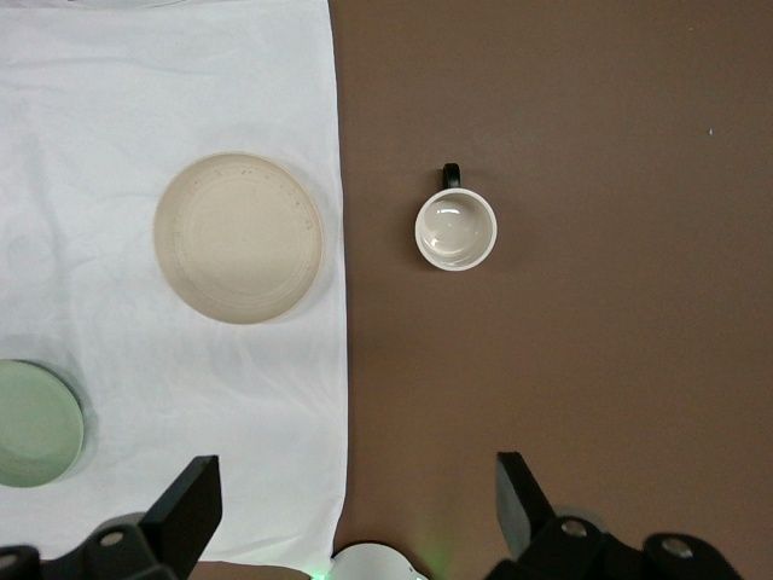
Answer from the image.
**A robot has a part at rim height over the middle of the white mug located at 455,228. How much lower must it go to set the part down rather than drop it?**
about 5.2 centimetres

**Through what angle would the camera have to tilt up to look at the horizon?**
about 79°

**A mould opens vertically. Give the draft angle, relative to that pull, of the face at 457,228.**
about 81°

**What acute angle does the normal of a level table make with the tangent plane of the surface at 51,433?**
about 90°

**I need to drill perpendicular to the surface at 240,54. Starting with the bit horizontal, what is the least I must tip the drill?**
about 90°

